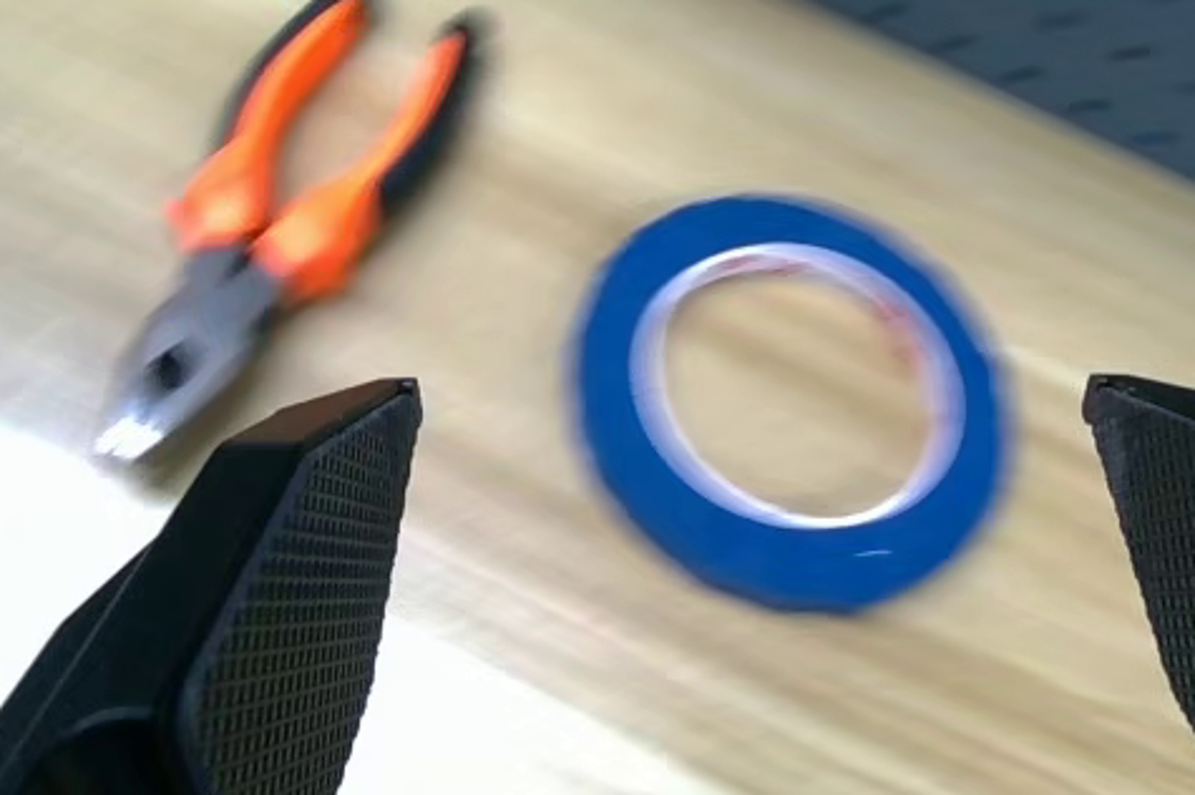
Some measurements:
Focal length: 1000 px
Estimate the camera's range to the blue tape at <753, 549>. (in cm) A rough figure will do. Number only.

23

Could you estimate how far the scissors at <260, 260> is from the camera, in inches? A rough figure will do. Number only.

9

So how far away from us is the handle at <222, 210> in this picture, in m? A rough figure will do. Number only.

0.23

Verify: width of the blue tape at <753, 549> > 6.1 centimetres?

yes

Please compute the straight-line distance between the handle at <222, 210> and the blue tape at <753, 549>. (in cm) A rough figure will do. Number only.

15

